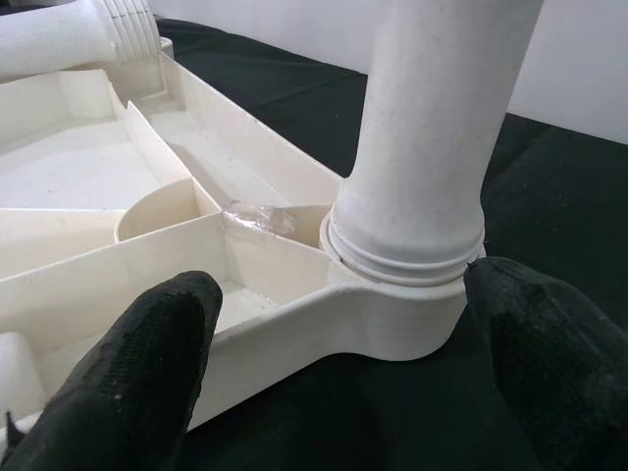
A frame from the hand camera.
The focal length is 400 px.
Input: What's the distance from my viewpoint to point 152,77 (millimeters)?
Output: 330 millimeters
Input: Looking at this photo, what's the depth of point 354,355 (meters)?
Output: 0.15 meters
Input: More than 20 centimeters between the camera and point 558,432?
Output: nope
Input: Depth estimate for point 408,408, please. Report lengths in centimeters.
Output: 13 centimeters
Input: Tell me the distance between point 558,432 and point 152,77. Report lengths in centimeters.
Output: 36 centimeters
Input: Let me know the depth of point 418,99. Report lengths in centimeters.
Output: 10 centimeters
